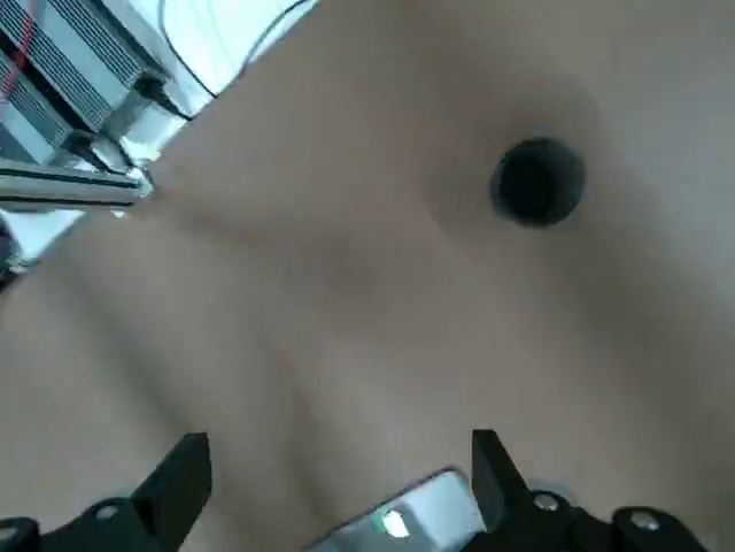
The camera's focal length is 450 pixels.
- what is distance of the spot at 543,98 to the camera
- 0.529 metres
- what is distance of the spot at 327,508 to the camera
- 0.656 metres
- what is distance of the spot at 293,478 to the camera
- 0.662 metres
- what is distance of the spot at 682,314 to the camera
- 0.526 metres
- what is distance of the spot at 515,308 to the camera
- 0.566 metres
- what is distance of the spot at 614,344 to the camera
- 0.547 metres
